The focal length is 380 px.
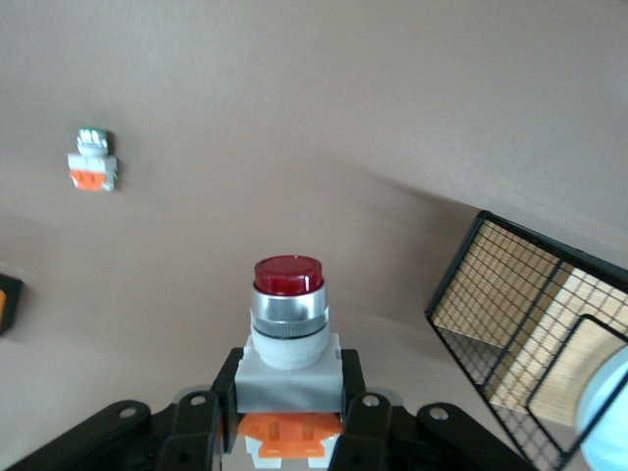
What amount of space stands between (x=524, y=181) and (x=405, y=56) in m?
0.21

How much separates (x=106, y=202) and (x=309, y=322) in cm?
39.8

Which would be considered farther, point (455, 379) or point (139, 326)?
point (455, 379)

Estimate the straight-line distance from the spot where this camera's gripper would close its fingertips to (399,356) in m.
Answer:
0.40

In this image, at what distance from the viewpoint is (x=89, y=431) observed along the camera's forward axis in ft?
0.33

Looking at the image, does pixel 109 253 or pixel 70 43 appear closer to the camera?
pixel 70 43

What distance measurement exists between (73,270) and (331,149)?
13.53 inches

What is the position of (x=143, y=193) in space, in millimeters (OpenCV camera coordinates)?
(-199, -53, 435)

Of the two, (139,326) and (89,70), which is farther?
(139,326)

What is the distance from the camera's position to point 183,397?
0.386 ft

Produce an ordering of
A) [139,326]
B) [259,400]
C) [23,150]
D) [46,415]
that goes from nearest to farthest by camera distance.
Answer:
1. [259,400]
2. [23,150]
3. [139,326]
4. [46,415]

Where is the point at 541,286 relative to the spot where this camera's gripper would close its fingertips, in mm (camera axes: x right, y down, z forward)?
(216, -20, 182)

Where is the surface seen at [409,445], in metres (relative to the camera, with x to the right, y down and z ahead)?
(0.026, 0.057, 0.105)

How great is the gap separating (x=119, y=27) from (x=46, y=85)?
9.9 centimetres

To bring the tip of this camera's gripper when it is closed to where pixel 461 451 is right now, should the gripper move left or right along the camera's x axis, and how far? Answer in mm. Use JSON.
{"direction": "right", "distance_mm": 46}

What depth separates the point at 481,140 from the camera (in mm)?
441

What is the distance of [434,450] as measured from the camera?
0.10 m

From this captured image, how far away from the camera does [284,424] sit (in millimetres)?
131

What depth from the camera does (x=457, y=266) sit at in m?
0.48

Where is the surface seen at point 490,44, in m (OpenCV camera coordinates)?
(0.188, -0.212, 0.409)

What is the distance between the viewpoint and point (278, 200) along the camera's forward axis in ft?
1.47

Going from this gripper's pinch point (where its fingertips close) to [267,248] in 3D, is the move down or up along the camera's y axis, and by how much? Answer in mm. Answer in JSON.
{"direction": "up", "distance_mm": 51}

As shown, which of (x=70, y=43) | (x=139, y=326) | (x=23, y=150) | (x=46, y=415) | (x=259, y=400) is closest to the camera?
(x=259, y=400)

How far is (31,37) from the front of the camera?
1.243ft

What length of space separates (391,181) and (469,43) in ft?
0.55

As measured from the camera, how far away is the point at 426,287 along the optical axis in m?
0.50
